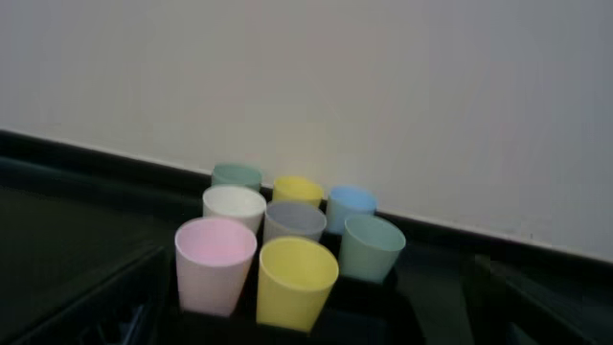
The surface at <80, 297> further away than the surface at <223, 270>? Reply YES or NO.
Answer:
NO
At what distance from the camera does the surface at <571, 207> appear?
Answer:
approximately 52.8 cm
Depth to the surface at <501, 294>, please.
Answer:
approximately 7.8 cm
